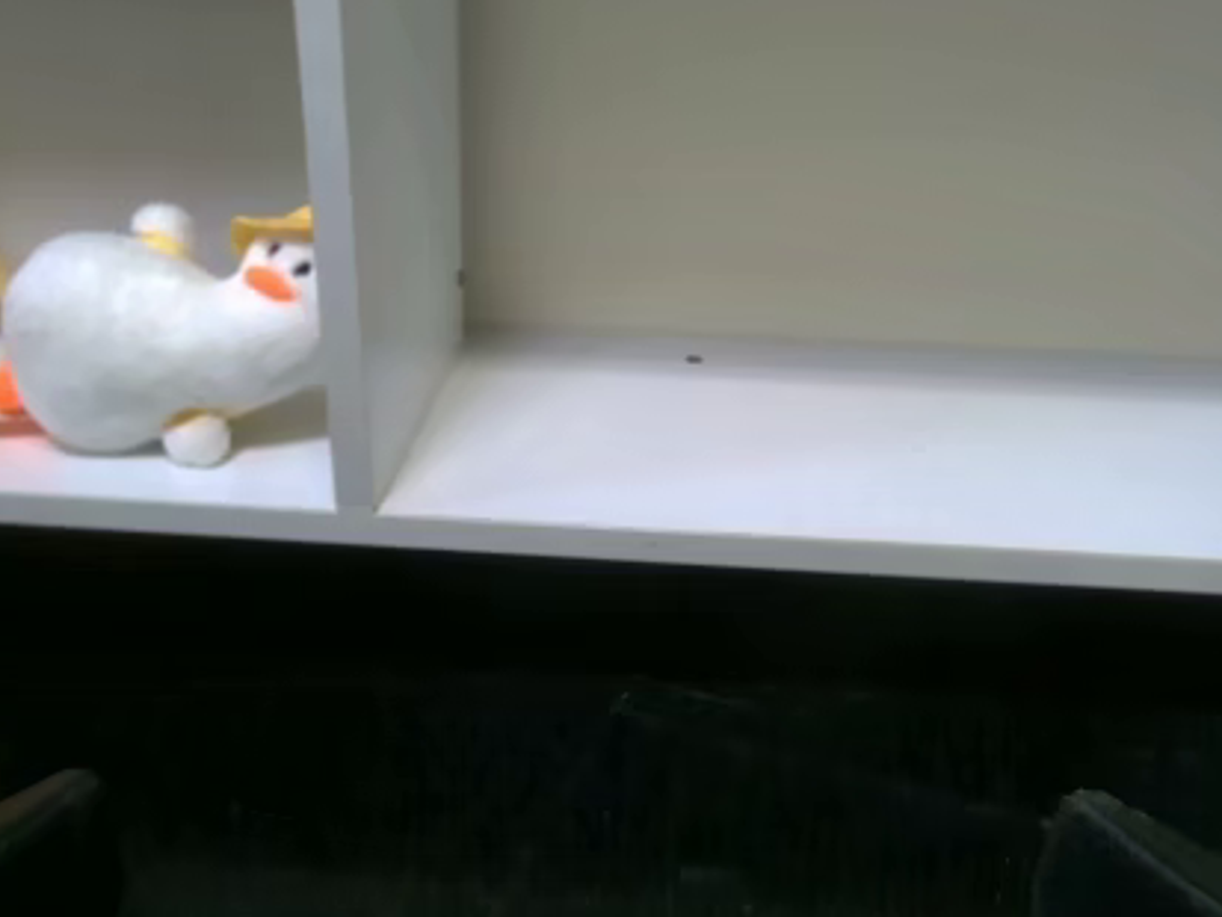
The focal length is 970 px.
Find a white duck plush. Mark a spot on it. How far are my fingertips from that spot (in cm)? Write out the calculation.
Where the fingertips would meet: at (583, 798), depth ~ 9.9 cm
White duck plush: at (155, 347), depth ~ 31.1 cm
Ahead = object depth - fingertip depth = 31.1 - 9.9 = 21.2 cm
Right of the fingertips ~ -13.7 cm
Down from the fingertips ~ -8.0 cm
Total distance = sqrt(ahead**2 + right**2 + down**2) = sqrt(21.2**2 + (-13.7)**2 + (-8.0)**2) = 26.5 cm
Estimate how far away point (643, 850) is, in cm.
30.5
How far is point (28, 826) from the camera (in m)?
0.082
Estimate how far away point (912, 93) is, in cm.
40.3
